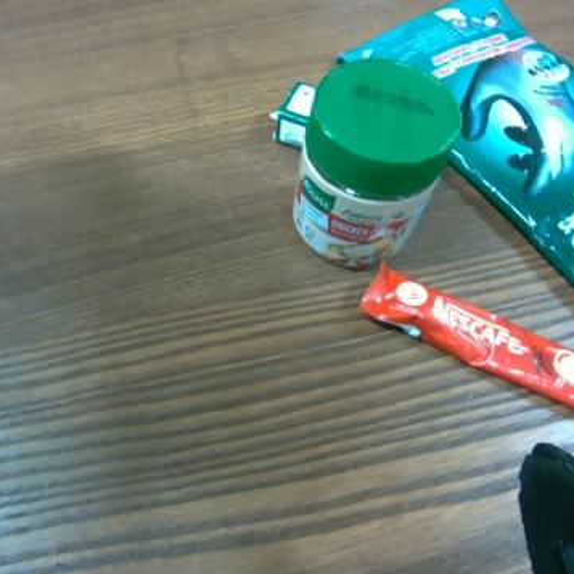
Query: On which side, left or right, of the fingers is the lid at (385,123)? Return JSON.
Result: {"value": "right"}
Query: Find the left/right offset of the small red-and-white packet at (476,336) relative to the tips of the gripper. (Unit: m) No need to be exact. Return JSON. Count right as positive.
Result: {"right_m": 0.11}
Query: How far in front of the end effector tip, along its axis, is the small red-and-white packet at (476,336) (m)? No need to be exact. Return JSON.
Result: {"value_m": 0.15}
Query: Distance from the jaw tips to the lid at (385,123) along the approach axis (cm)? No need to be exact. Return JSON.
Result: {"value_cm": 16}
